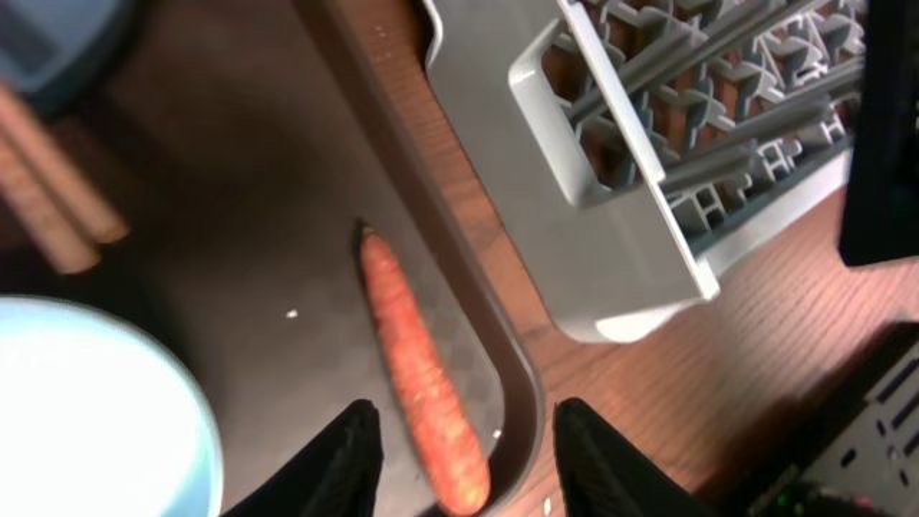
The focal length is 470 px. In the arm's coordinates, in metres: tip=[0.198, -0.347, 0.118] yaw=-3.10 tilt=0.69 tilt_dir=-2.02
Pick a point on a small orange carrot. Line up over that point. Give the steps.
Small orange carrot: pixel (420, 376)
Where the gripper would land: (360, 369)
Offset right in the picture ~ 0.021 m
Offset up in the picture ~ -0.001 m
Picture right, in the arm's axes = (cos(yaw), sin(yaw)) = (cos(-3.10), sin(-3.10)) = (-0.999, -0.042)
Picture up, in the arm's axes = (-sin(yaw), cos(yaw)) = (0.042, -0.999)
Move = offset right * picture right + offset up * picture up = 0.021 * (-0.999, -0.042) + (-0.001) * (0.042, -0.999) = (-0.021, 0.000) m
New position = tip + move = (0.198, -0.347) + (-0.021, 0.000) = (0.177, -0.347) m
Length of the move = sqrt((-0.021)**2 + 0.000**2) = 0.021 m
Already lined up (within 0.02 m)? 0.021 >= 0.02, so no
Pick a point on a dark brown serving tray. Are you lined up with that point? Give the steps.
Dark brown serving tray: pixel (496, 345)
Where the gripper would land: (360, 369)
Offset right in the picture ~ 0.064 m
Offset up in the picture ~ 0.011 m
Picture right, in the arm's axes = (cos(yaw), sin(yaw)) = (cos(-3.10), sin(-3.10)) = (-0.999, -0.042)
Picture up, in the arm's axes = (-sin(yaw), cos(yaw)) = (0.042, -0.999)
Move = offset right * picture right + offset up * picture up = 0.064 * (-0.999, -0.042) + 0.011 * (0.042, -0.999) = (-0.063, -0.014) m
New position = tip + move = (0.198, -0.347) + (-0.063, -0.014) = (0.135, -0.361) m
Length of the move = sqrt((-0.063)**2 + (-0.014)**2) = 0.065 m
Lined up (within 0.02 m)? 0.065 >= 0.02, so no
